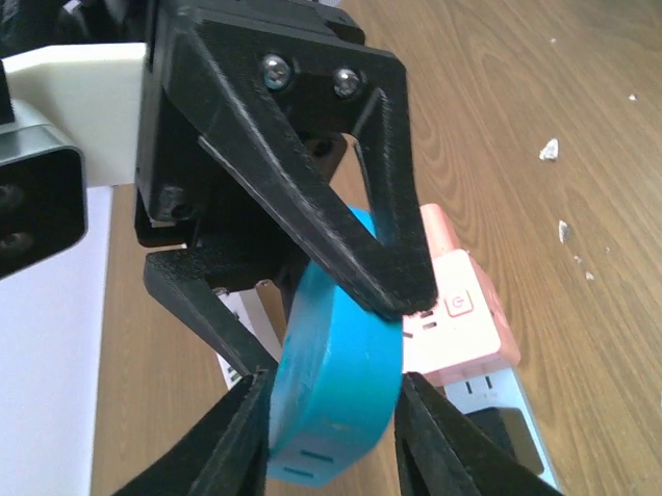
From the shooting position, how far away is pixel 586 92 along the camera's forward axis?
299 millimetres

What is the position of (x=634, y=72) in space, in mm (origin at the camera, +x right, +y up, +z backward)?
(212, 123, -285)

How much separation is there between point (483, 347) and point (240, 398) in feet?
0.507

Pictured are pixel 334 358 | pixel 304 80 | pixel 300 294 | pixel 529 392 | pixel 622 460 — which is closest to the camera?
pixel 334 358

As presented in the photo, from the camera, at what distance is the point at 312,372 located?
0.266 feet

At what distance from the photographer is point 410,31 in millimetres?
421

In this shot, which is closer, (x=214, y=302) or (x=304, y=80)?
(x=304, y=80)

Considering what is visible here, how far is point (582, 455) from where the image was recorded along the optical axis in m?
0.232

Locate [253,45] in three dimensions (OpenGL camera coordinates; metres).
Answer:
(-0.017, 0.044, -0.089)

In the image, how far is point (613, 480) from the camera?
22.1 centimetres

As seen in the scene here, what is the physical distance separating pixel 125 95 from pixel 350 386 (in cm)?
10.1

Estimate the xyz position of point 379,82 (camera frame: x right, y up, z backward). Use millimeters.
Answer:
(13, 44, -108)

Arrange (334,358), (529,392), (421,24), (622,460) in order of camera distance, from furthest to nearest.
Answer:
1. (421,24)
2. (529,392)
3. (622,460)
4. (334,358)

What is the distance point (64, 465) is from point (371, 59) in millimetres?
591

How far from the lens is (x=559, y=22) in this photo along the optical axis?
0.330 meters

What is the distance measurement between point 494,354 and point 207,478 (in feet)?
0.579

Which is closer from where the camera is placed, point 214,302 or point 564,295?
point 214,302

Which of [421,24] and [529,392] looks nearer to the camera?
[529,392]

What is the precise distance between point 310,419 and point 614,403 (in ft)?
0.766

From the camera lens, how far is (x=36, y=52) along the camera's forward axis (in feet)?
0.338

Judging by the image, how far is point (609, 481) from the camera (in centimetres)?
22.2

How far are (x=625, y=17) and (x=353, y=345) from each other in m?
0.362

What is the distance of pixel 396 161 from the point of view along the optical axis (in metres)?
0.101
